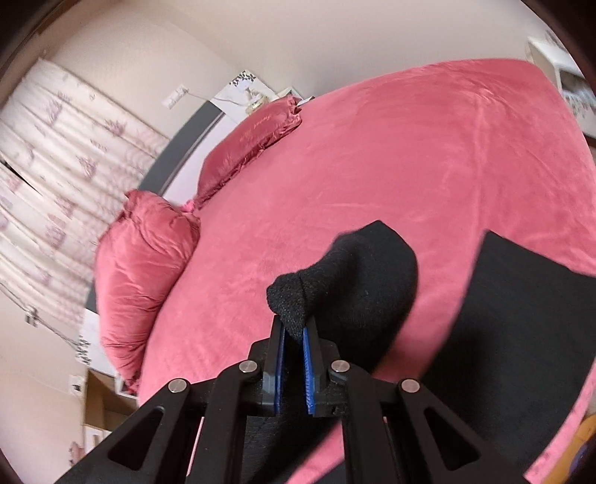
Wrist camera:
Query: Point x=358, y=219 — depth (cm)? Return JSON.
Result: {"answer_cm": 39.8}
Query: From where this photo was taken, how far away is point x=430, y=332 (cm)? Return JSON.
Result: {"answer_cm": 23.0}
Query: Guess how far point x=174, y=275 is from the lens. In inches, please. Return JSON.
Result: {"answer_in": 35.2}
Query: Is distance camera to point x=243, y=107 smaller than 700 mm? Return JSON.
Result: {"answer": false}
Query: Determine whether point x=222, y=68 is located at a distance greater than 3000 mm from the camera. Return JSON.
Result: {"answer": false}
